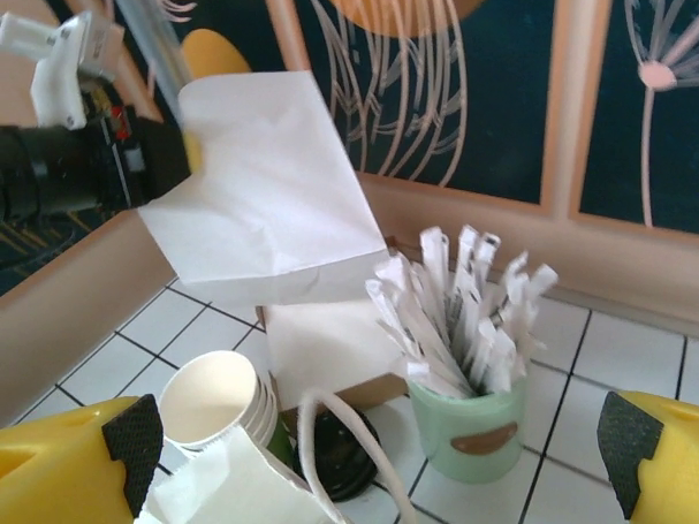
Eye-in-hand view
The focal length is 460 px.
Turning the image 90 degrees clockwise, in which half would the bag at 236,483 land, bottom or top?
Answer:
top
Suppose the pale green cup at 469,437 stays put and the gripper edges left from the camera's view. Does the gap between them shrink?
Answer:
no
